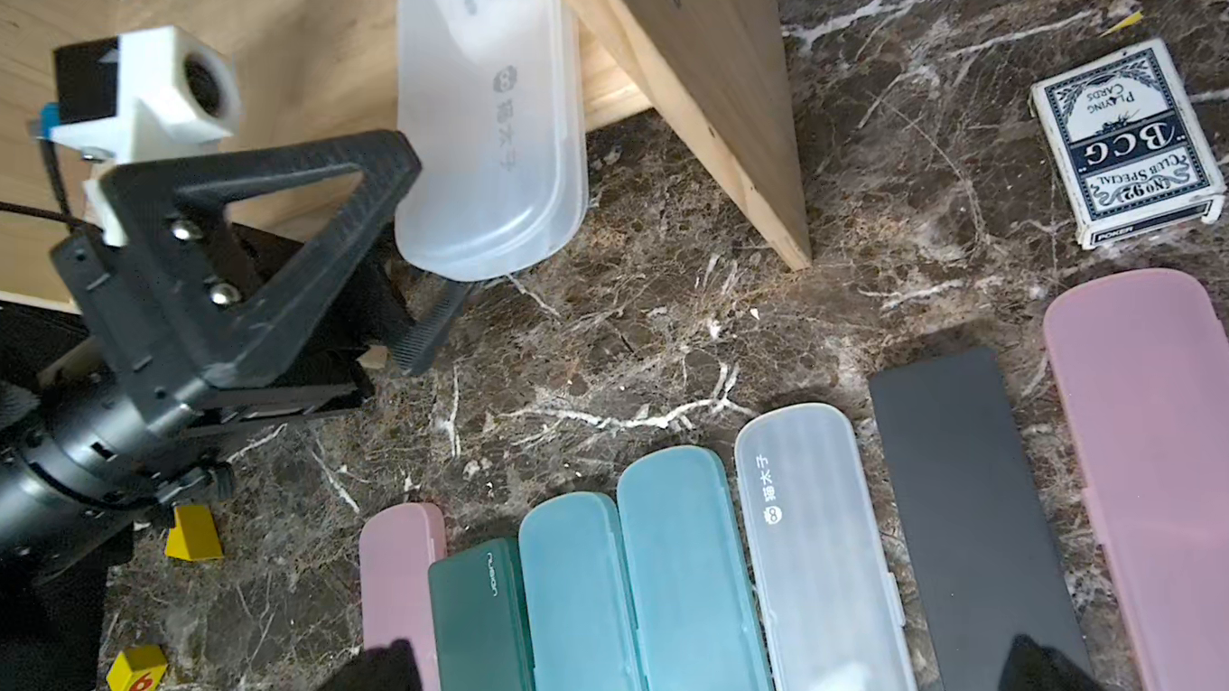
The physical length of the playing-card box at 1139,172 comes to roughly 9.5 centimetres.
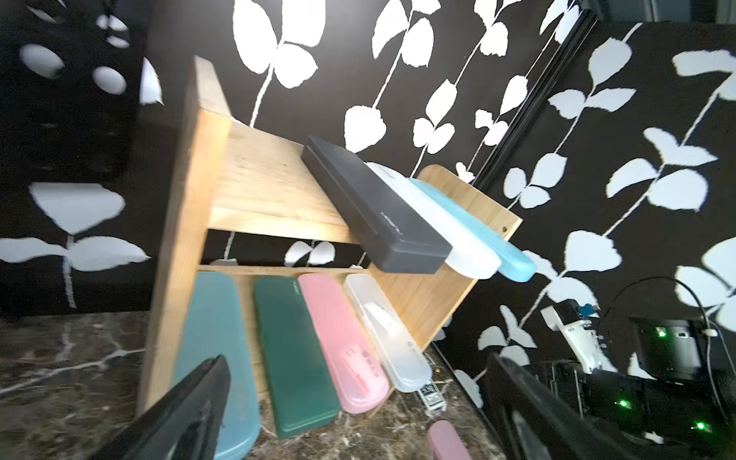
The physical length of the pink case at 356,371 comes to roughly 21.3 centimetres.
